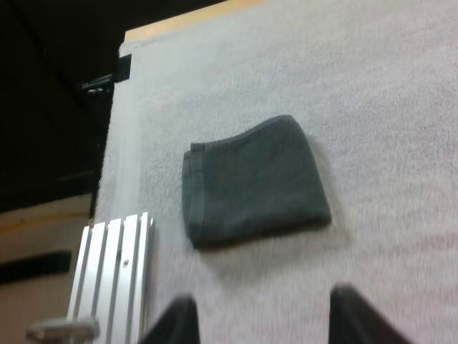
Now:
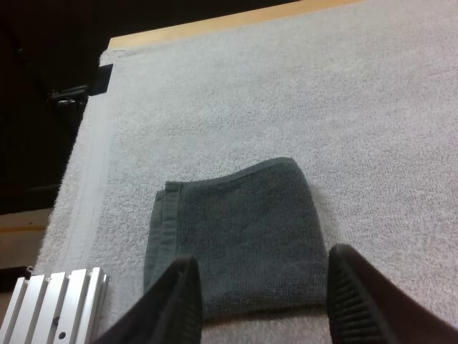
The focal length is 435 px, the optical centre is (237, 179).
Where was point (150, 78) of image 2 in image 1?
[166, 63]
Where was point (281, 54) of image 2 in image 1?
[275, 31]
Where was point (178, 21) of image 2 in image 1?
[183, 11]
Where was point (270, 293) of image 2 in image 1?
[280, 216]
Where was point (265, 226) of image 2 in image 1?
[273, 169]
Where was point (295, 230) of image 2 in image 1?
[296, 169]
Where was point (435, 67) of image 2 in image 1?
[406, 29]
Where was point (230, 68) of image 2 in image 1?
[233, 47]
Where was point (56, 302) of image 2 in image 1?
[117, 240]
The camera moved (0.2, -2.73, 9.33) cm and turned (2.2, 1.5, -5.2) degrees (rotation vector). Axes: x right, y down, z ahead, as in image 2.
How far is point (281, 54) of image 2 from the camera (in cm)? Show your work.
Match in image 1: (275, 31)
Lens distortion: small
With the camera's turn undone = (275, 31) rotated by (-2.2, -1.5, 5.2) degrees = (275, 53)
Shift in x = 275 - 281 = -6 px, too small to triangulate
Estimated depth ≈ 52.0 cm
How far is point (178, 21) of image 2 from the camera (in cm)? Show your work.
Match in image 1: (183, 11)
Lens distortion: small
With the camera's turn undone = (183, 11) rotated by (-2.2, -1.5, 5.2) degrees = (187, 25)
Shift in x = 187 - 178 = 9 px, too small to triangulate
Estimated depth ≈ 63.4 cm
